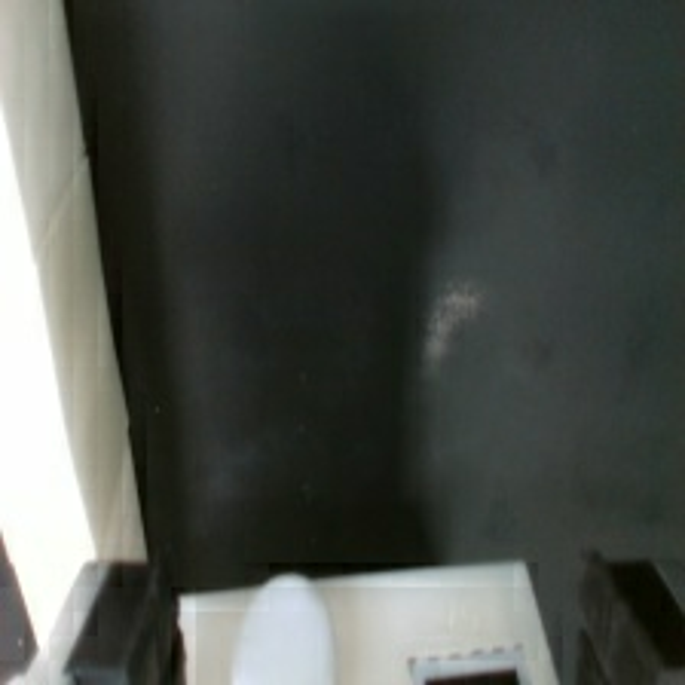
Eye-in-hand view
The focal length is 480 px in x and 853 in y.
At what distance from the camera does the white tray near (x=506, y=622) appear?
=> Approximately 11.0 centimeters.
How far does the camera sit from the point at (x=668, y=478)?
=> About 17.6 centimeters.
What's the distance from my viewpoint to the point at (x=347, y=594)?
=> Roughly 11.4 centimeters from the viewpoint.
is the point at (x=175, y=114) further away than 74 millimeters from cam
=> Yes.
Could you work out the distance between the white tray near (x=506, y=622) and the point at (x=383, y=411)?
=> ~5.7 centimeters
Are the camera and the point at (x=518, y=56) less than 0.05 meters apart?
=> No.
